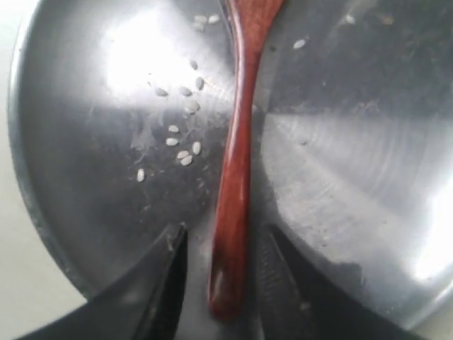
What's the straight-line gap from fingertip to the spoon near (x=252, y=15)? (in cm) Roughly is fine.
Close to 9 centimeters.
